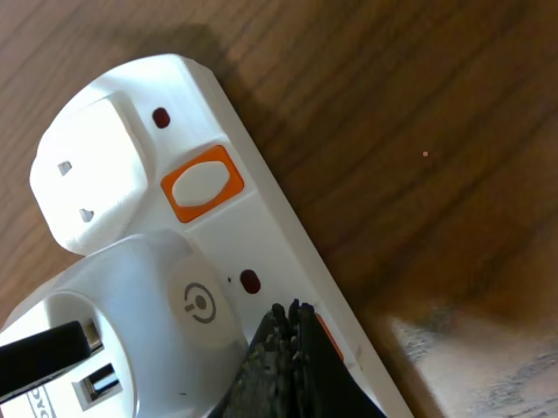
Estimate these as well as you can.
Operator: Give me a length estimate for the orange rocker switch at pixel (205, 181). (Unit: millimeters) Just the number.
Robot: 22
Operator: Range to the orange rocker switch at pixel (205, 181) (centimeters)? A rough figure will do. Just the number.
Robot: 11
